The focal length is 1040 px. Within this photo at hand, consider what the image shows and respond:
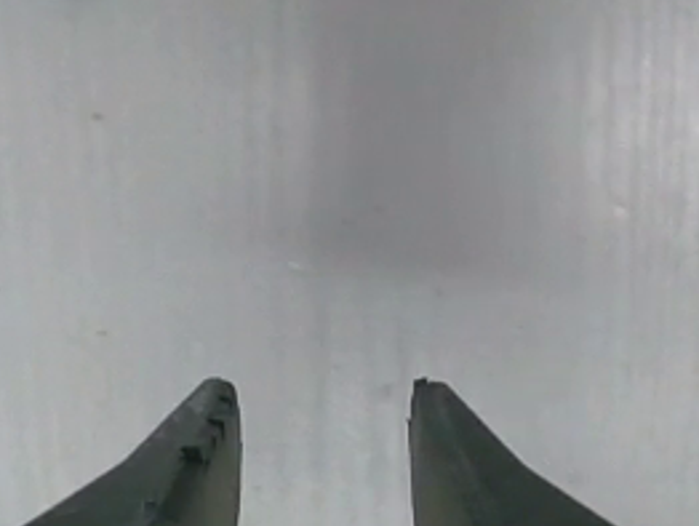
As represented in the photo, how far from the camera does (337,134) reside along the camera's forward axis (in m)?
0.184

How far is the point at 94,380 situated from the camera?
0.204m

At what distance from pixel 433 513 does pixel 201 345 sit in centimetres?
9.0

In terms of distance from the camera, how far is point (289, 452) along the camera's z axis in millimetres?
203

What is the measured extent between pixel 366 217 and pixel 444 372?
0.107 feet

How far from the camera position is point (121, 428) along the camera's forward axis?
0.206 meters

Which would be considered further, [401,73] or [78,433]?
[78,433]

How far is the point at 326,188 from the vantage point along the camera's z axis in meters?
0.187

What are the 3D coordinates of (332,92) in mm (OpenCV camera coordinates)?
(-3, -30, 182)

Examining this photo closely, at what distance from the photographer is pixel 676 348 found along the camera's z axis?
0.615ft

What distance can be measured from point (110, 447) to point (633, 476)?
0.335ft

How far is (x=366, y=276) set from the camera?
0.626 feet

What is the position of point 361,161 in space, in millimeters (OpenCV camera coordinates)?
(2, -18, 185)

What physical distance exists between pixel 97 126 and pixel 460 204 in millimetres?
67

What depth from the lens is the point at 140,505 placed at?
0.311ft

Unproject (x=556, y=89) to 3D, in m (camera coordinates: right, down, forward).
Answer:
(0.035, -0.029, 0.177)

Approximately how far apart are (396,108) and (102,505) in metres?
0.104

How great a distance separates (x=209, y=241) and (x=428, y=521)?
8.6 centimetres

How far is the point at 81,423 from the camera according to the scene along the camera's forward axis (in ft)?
0.678
